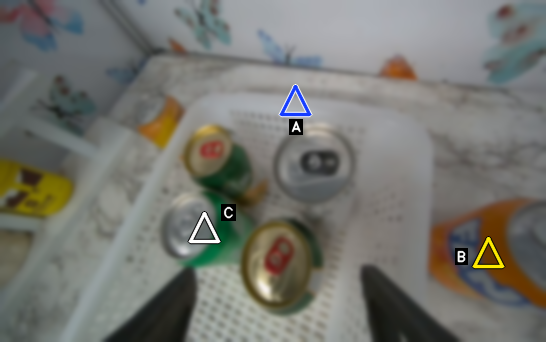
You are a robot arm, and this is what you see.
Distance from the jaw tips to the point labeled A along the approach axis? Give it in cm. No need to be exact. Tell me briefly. Something like 15 cm.
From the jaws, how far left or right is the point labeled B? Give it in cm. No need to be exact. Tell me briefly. Close to 13 cm to the right.
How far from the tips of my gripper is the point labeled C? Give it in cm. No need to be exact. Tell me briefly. The point labeled C is 9 cm away.
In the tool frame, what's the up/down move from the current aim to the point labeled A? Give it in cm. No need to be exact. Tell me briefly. Should be 6 cm up.
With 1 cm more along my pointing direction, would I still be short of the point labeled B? yes
